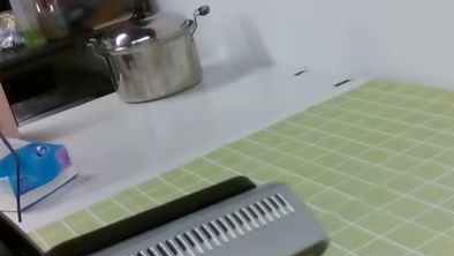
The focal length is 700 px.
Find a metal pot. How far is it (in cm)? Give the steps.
Location: (151, 55)
Edges: (147, 15), (158, 98)
Apparent size = √((158 - 147)² + (98 - 15)²) = 84 px
Physical size ≈ 18.1 cm
Distance = focal length × physical size / apparent size = 700 × 18.1 / 84 = 150.8 cm
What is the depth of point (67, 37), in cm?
202.9
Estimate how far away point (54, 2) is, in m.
2.05
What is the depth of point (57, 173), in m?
1.11
